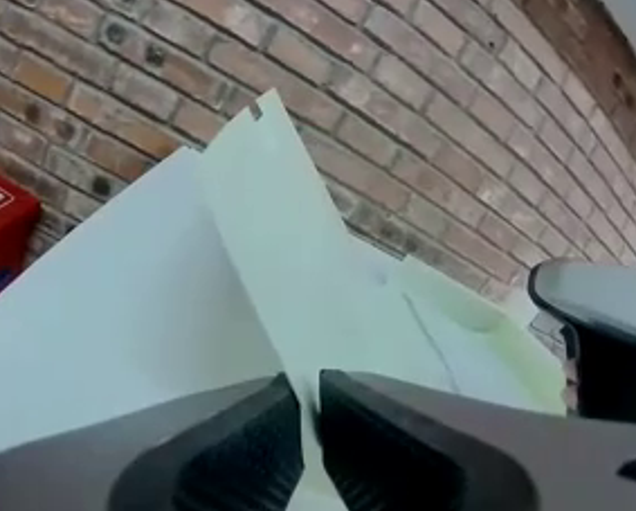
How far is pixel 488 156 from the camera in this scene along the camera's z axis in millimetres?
599

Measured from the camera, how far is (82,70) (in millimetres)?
408

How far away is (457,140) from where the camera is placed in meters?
0.574

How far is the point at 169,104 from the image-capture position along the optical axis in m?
0.461

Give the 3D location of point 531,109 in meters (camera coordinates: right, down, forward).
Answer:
(0.428, -0.274, 0.571)

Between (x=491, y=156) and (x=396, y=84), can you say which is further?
(x=491, y=156)

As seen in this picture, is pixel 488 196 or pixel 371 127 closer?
pixel 371 127

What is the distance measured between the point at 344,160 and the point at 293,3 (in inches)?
10.57

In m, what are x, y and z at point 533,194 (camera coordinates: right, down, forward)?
(0.468, -0.117, 0.660)

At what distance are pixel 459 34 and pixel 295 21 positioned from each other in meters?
0.288

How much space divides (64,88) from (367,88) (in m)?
0.496

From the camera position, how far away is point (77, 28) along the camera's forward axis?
376 millimetres

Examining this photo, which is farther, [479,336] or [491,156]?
[491,156]

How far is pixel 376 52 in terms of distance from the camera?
480 millimetres

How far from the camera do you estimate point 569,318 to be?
0.154 m

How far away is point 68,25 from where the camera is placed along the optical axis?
1.215 ft

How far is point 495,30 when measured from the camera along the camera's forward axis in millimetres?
489

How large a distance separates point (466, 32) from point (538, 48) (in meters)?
0.173

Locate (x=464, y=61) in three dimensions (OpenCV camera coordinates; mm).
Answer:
(262, -330, 508)

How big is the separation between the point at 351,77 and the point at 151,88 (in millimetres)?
319

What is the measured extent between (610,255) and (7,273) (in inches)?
54.76
